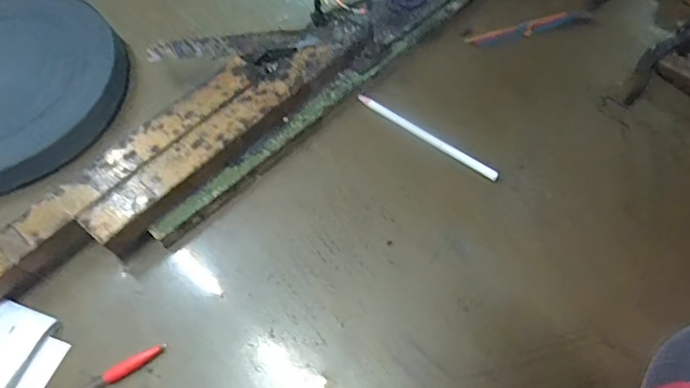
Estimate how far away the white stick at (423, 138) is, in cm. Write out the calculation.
Edges: (358, 96), (498, 179)
Physical size ≈ 16.4 cm
Size in pixels = √((498 - 358)² + (179 - 96)²) = 163 px
Focal length ≈ 470 px
Depth = focal length · physical size / size in pixels = 470 · 16.4 / 163 = 47.3 cm
